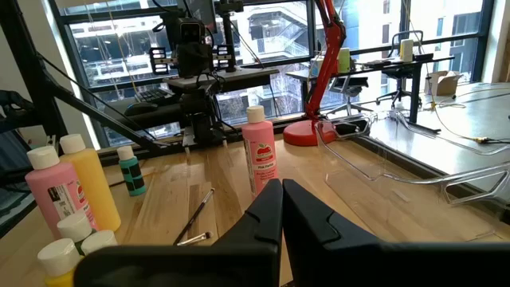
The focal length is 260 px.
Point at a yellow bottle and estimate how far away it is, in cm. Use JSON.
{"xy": [82, 156], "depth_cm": 36.8}
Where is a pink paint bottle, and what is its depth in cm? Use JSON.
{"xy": [52, 179], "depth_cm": 31.6}
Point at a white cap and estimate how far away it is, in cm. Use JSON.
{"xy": [57, 256], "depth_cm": 22.8}
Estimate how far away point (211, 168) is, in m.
0.605
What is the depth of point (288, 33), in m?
3.532
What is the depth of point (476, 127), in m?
2.720
